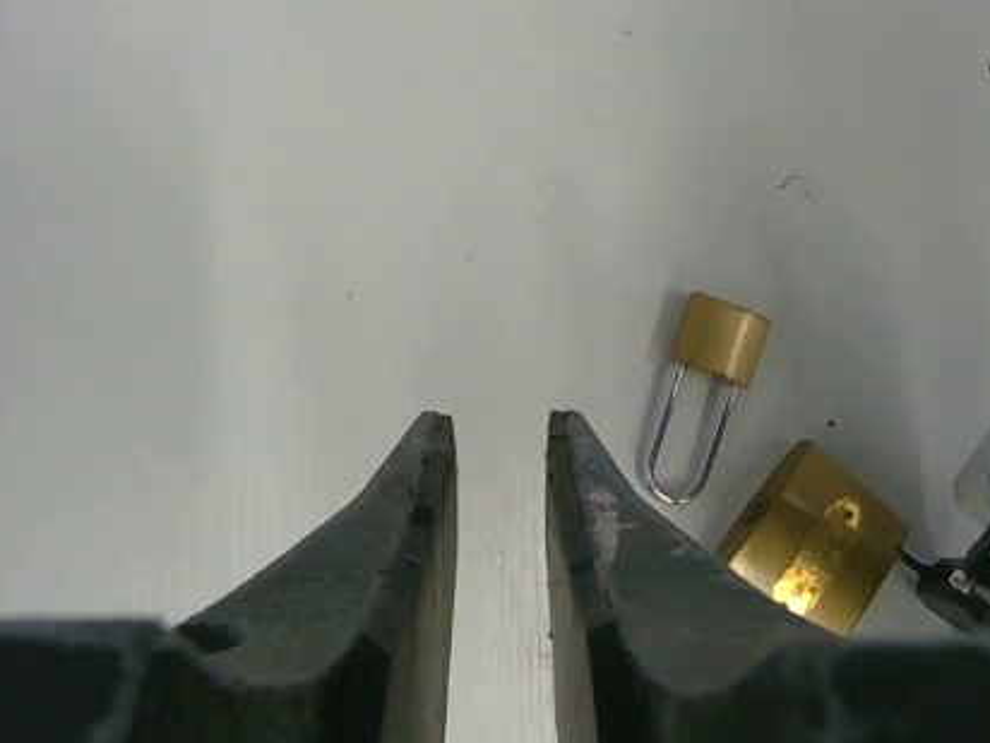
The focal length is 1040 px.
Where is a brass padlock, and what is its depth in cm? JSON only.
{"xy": [813, 542], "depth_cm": 35.7}
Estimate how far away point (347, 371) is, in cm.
34.9
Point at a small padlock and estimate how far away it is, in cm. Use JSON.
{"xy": [719, 342], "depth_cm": 36.1}
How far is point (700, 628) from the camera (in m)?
0.076
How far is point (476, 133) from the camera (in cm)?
36.7
